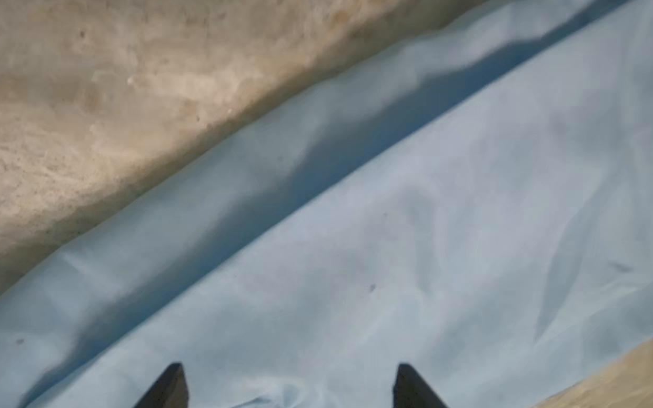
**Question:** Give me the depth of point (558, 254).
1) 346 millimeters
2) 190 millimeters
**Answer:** 2

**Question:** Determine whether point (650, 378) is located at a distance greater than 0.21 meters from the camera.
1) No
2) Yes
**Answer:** 2

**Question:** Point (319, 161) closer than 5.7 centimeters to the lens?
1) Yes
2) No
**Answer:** 2

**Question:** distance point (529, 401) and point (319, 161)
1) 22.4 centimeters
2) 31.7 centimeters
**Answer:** 1

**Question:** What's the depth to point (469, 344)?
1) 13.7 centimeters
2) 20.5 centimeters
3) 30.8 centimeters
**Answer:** 2

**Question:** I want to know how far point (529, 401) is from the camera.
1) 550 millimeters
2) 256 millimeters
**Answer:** 2

